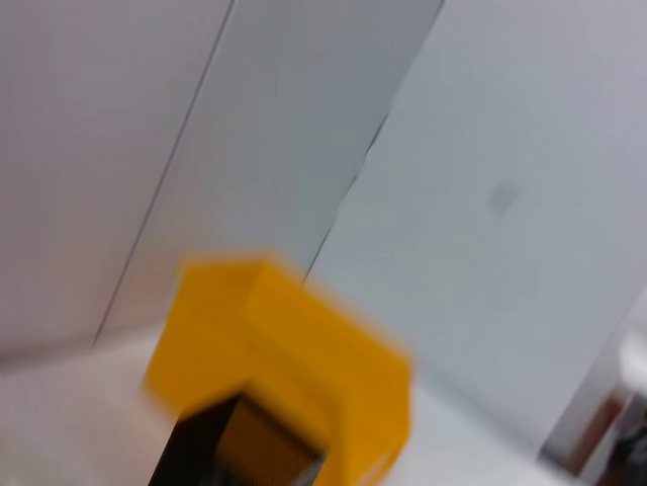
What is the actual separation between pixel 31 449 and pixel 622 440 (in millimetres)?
2016

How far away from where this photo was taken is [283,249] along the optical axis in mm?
837

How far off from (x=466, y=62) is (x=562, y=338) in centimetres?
38.2

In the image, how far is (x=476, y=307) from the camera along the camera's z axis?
83.7 cm

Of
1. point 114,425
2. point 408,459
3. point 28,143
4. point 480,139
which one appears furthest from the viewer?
point 480,139

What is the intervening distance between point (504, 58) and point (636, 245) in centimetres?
28.5

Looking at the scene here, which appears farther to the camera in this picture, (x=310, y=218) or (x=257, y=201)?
(x=310, y=218)

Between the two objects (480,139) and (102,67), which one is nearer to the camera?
(102,67)

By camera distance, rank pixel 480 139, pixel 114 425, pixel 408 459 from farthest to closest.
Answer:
pixel 480 139
pixel 408 459
pixel 114 425

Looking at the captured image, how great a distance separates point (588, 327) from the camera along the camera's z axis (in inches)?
30.92

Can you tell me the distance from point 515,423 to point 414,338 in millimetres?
170

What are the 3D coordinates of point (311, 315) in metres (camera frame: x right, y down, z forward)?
(-0.005, 0.069, 0.606)

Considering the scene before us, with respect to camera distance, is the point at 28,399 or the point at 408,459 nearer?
the point at 28,399

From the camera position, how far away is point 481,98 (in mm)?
816

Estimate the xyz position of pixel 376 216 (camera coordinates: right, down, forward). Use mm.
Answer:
(86, -43, 888)

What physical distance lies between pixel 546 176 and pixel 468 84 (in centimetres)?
15.9

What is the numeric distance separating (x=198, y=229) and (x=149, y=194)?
0.096 m

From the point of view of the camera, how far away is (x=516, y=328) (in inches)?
32.25

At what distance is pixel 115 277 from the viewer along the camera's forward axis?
0.581 meters

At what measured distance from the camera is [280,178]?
734 millimetres

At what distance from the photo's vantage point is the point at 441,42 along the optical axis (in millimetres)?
831

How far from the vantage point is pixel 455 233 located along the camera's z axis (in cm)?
84.3

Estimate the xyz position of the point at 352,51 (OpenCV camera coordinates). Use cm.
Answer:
(4.1, -22.6, 71.8)
